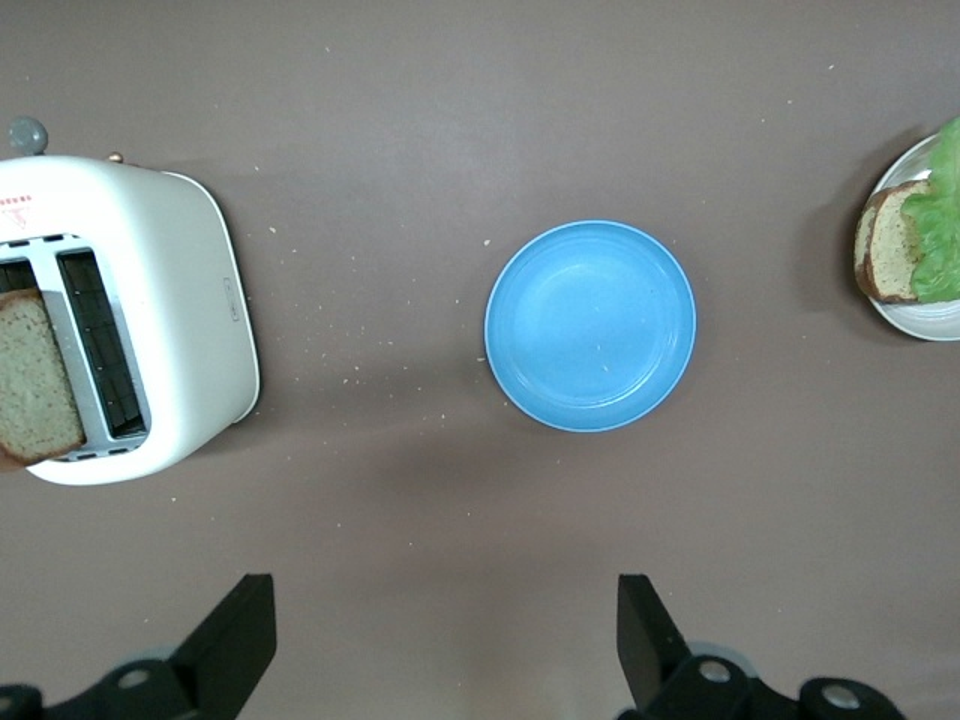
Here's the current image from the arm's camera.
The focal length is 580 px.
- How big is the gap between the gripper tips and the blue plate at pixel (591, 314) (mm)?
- approx 422mm
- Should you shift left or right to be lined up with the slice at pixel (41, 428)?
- From what I can see, left.
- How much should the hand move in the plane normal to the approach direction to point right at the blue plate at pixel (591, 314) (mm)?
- Shift 111mm right and 77mm up.
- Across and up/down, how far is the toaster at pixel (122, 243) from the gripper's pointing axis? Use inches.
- Shift 8.9in left and 4.8in up.
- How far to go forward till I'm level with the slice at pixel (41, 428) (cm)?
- 20.1cm from the fingertips.
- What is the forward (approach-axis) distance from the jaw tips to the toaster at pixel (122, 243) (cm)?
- 22.1cm in the pointing direction.
